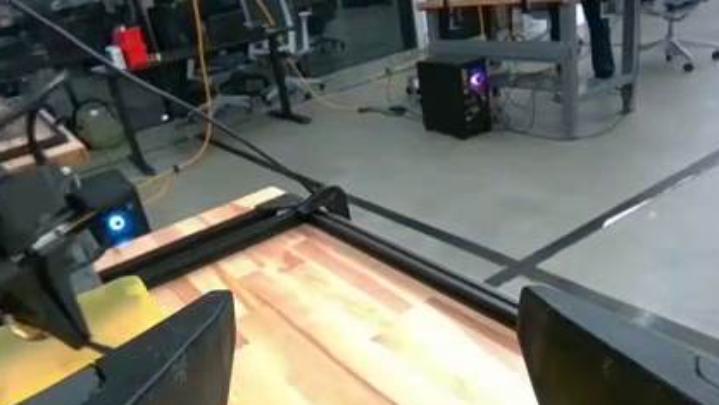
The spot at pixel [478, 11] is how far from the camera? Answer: 4012 mm
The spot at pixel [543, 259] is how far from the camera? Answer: 2370 mm
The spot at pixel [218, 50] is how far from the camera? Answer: 4478 mm
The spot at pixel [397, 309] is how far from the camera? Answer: 575 mm
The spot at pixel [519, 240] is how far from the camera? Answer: 2543 mm
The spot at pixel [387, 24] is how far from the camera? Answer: 5470 mm
